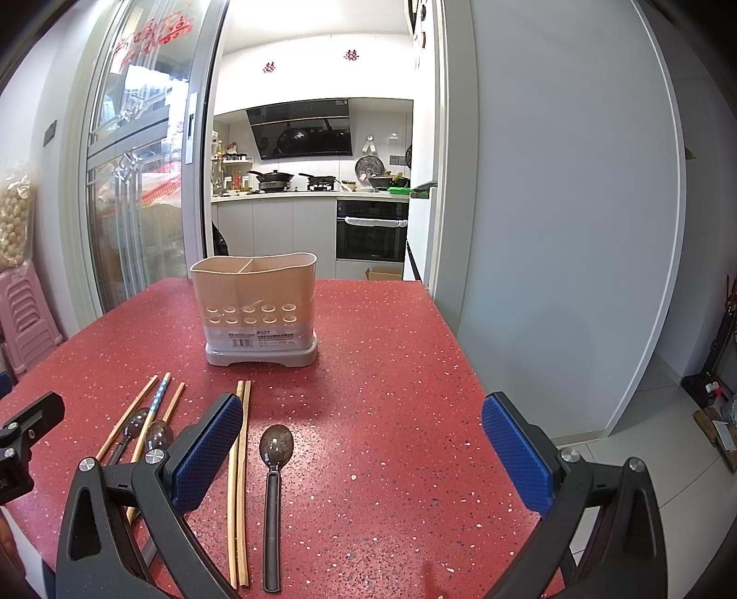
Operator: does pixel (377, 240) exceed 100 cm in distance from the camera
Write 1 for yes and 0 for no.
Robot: 1
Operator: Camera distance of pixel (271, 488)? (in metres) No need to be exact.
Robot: 0.19
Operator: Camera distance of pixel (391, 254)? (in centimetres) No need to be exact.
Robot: 210
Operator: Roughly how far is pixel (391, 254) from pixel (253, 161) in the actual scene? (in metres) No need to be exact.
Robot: 1.64
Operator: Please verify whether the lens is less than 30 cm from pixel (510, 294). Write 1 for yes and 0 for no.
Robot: 0
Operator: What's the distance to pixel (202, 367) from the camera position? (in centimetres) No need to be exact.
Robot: 34
